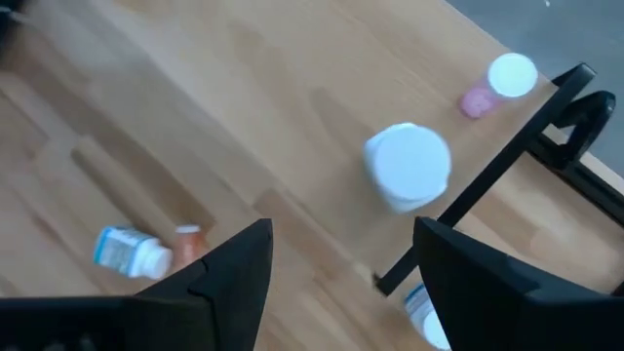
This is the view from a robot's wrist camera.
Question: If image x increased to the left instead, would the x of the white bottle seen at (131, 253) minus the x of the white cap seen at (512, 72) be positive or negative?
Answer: positive

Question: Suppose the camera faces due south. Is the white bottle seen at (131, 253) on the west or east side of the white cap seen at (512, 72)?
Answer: east

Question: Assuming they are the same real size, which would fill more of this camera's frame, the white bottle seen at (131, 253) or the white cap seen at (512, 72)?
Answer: the white cap

